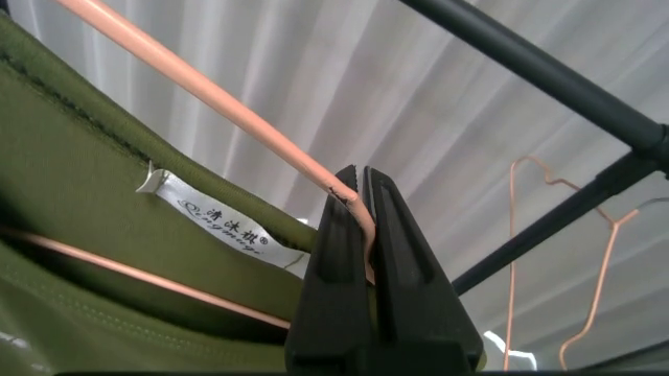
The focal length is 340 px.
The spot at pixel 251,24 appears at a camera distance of 96.4 centimetres.
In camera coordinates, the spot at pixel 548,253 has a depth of 111.4 centimetres.
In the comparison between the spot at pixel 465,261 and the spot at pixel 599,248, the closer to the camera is the spot at pixel 599,248.
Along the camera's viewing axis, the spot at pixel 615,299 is 114.3 centimetres out.
